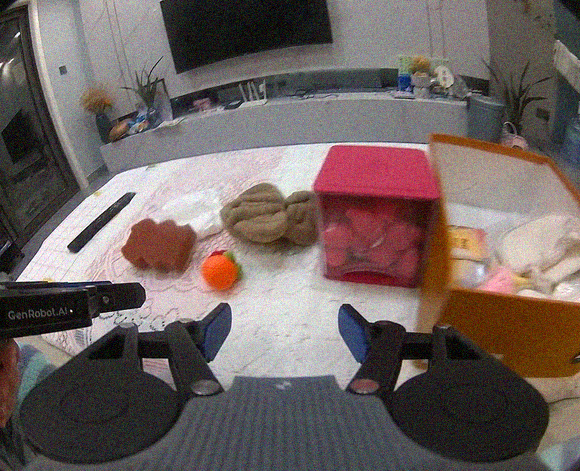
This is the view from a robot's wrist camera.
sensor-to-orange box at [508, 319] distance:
12.9 centimetres
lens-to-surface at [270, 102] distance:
163.7 centimetres
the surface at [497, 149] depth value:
28.3 centimetres
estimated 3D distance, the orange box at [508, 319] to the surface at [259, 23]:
194.0 centimetres
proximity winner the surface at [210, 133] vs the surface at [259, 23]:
the surface at [259, 23]
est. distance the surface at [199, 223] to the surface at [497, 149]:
45.9 centimetres
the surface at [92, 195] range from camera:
66.3 centimetres
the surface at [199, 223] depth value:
39.3 centimetres
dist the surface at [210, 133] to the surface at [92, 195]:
129.2 centimetres
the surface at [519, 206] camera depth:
31.3 centimetres
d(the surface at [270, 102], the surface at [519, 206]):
166.3 centimetres
